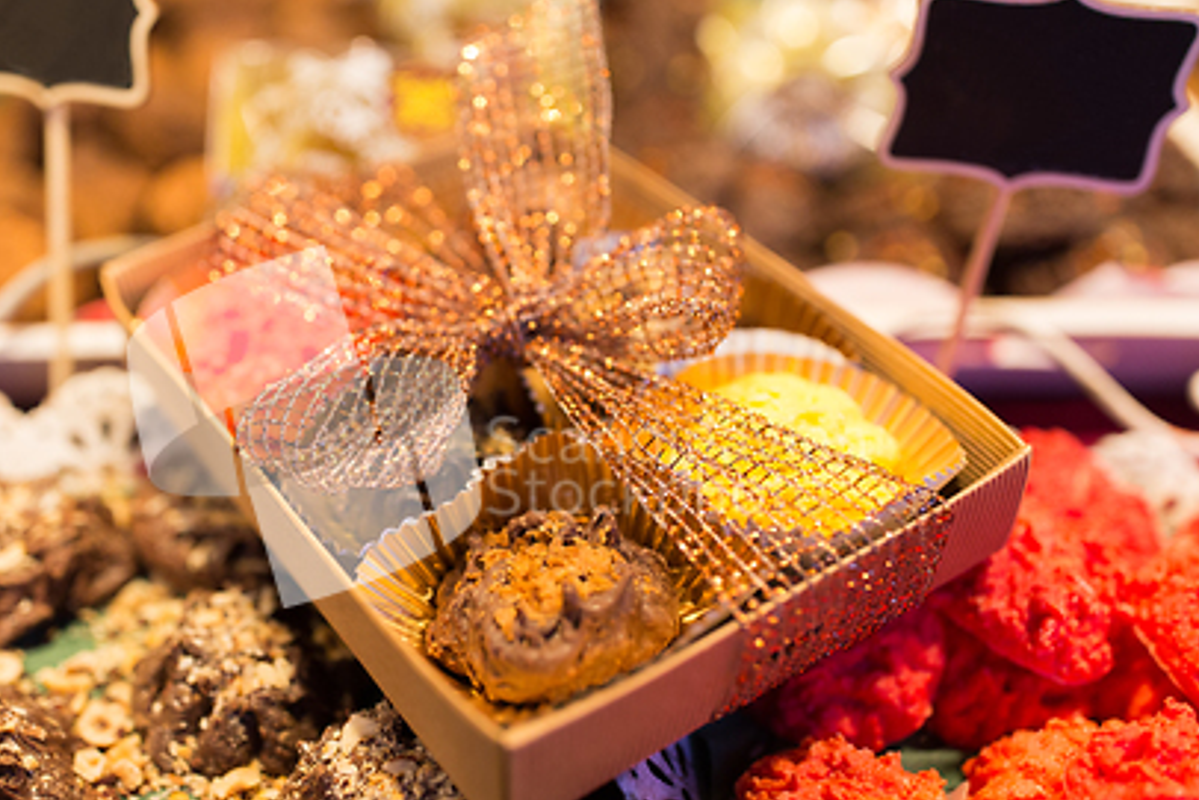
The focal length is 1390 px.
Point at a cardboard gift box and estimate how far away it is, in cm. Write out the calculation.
Pixel: (689, 668)
Edges: (290, 571), (1008, 526)
Size in the image = sqrt((1008 - 290)^2 + (571 - 526)^2) = 719 px
Actual size ≈ 11.3 cm
Distance = focal length * actual size / size in the image = 1390 * 11.3 / 719 = 21.8 cm
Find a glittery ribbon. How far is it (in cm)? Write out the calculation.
Pixel: (553, 326)
Edges: (264, 184), (925, 574)
Size in the image = sqrt((925 - 264)^2 + (574 - 184)^2) = 767 px
Actual size ≈ 14.0 cm
Distance = focal length * actual size / size in the image = 1390 * 14.0 / 767 = 25.4 cm
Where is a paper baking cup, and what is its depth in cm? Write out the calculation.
Pixel: (494, 509)
Edges: (358, 571), (639, 503)
Size in the image = sqrt((639 - 358)^2 + (571 - 503)^2) = 289 px
Actual size ≈ 5.2 cm
Distance = focal length * actual size / size in the image = 1390 * 5.2 / 289 = 25.0 cm
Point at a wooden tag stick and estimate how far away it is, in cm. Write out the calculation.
Pixel: (60, 240)
Edges: (57, 104), (57, 388)
Size in the image = 388 - 104 = 284 px
Actual size ≈ 6.2 cm
Distance = focal length * actual size / size in the image = 1390 * 6.2 / 284 = 30.3 cm
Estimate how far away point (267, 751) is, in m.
0.26
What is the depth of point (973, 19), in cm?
26.4
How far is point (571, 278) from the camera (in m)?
0.26
